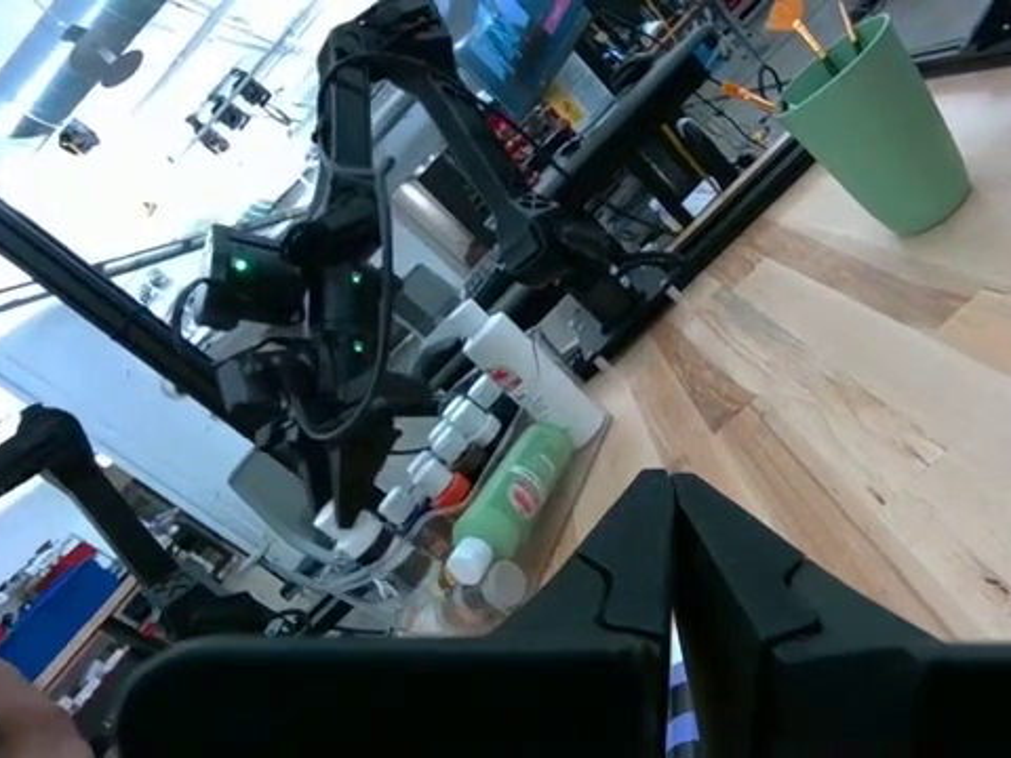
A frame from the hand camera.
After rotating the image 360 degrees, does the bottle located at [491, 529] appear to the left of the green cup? yes
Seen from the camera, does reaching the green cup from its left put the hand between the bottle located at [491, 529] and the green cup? yes
